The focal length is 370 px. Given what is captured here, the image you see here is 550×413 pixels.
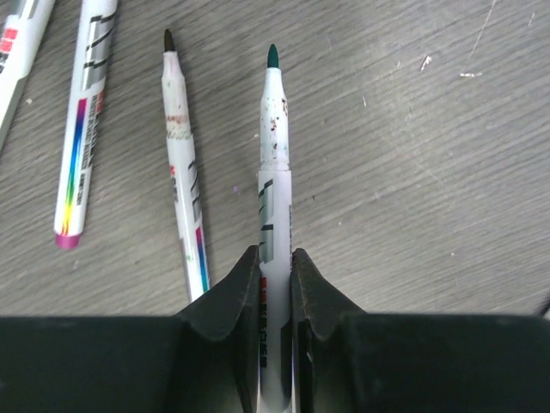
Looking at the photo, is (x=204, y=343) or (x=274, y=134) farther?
(x=274, y=134)

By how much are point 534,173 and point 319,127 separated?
0.310 ft

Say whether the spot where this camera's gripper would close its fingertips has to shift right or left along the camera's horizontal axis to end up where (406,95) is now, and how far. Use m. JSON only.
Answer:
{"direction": "right", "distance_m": 0.050}

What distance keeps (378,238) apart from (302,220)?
0.036m

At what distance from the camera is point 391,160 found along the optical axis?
15.1 cm

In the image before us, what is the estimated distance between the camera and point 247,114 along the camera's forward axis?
143 millimetres

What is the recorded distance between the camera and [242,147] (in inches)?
5.85

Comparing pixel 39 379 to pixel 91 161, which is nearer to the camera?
pixel 39 379

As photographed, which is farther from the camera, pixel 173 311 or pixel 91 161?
pixel 173 311

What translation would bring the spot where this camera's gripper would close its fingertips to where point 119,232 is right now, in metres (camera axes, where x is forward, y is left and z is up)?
(0.014, 0.068, 0.008)

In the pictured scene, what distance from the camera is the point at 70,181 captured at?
0.467ft

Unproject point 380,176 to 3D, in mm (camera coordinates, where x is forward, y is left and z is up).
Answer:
(154, -44, 12)

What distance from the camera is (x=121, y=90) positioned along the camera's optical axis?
0.139 meters

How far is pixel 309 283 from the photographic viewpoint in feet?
0.336

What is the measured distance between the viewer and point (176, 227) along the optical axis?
0.162 m

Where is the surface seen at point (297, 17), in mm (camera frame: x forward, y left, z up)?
(130, -8, 66)

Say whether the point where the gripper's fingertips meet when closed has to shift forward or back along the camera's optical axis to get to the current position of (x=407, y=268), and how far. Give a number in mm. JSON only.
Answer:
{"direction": "forward", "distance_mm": 23}

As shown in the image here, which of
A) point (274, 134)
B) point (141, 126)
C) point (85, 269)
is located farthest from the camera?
point (85, 269)

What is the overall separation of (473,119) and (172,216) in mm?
129

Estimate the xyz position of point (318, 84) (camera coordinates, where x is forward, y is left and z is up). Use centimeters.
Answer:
(13.9, -1.6, 4.5)

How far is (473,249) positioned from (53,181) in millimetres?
185

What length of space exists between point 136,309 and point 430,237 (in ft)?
0.467

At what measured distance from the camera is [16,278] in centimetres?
17.1

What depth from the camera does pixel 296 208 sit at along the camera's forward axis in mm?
159

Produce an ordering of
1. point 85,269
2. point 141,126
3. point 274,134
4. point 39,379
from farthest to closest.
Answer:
point 85,269 > point 141,126 > point 274,134 > point 39,379

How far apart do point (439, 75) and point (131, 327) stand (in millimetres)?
142

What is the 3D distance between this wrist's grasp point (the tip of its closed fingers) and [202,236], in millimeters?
32
